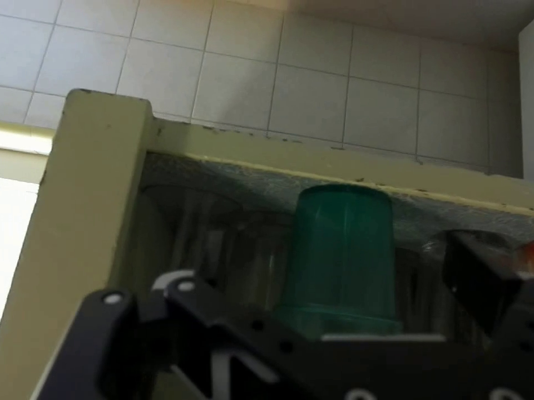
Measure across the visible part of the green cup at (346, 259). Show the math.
Actual span ~ 6.8 cm
Endpoints: (287, 262), (394, 257)
Span in pixels = sqrt((394 - 287)**2 + (262 - 257)**2) = 107 px
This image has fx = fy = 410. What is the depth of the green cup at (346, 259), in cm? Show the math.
Distance = focal length * actual span / span in pixels = 410 * 6.8 / 107 = 26.1 cm
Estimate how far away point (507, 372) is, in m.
0.075
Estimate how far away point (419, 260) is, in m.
0.377
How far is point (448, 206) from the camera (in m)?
0.269
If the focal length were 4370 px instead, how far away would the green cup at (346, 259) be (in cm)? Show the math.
Distance = focal length * actual span / span in pixels = 4370 * 6.8 / 107 = 277.7 cm
